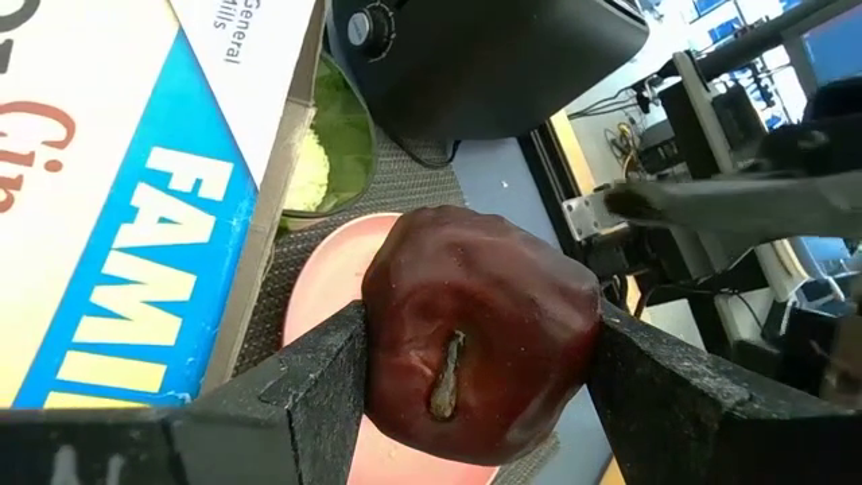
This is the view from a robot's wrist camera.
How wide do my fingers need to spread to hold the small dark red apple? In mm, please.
approximately 48 mm
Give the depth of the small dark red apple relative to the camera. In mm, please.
approximately 88 mm
